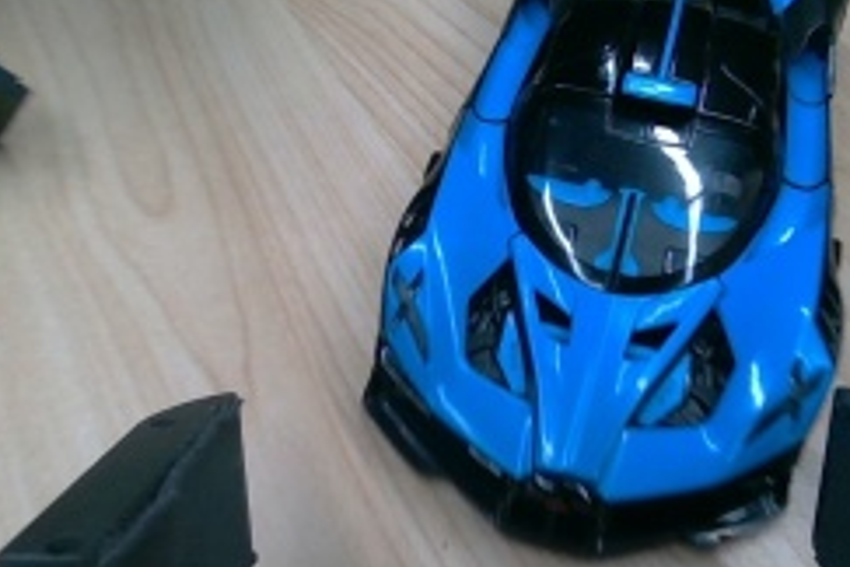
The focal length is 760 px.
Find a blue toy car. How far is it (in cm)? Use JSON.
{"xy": [610, 337], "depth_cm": 9.2}
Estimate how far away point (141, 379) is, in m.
0.128
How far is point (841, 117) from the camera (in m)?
0.170
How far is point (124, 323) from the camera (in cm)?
13.4
